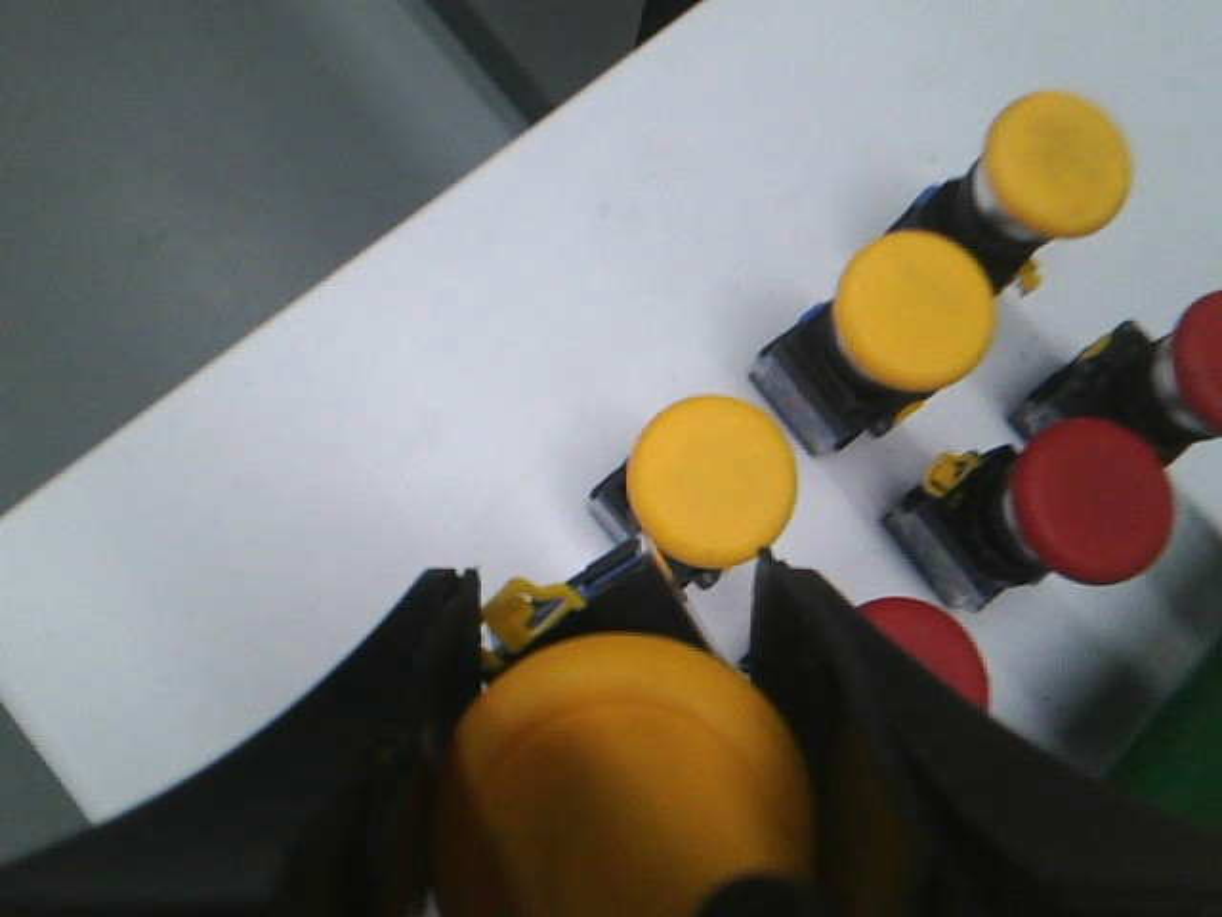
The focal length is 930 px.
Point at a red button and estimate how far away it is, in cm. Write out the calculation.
Pixel: (1190, 329)
Endpoints: (1197, 302), (1197, 413)
Size in pixels = 413 − 302 = 111 px
Actual size ≈ 2.7 cm
Distance = focal length × actual size / size in pixels = 930 × 2.7 / 111 = 22.6 cm
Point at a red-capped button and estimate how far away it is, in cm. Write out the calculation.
Pixel: (1089, 488)
Endpoints: (1033, 440), (1153, 561)
Size in pixels = √((1153 − 1033)² + (561 − 440)²) = 170 px
Actual size ≈ 3.7 cm
Distance = focal length × actual size / size in pixels = 930 × 3.7 / 170 = 20.2 cm
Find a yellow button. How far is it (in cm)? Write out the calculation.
Pixel: (711, 467)
Endpoints: (711, 396), (711, 568)
Size in pixels = 568 − 396 = 172 px
Actual size ≈ 3.8 cm
Distance = focal length × actual size / size in pixels = 930 × 3.8 / 172 = 20.5 cm
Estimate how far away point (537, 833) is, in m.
0.091
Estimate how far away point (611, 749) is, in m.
0.093
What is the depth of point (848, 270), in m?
0.221
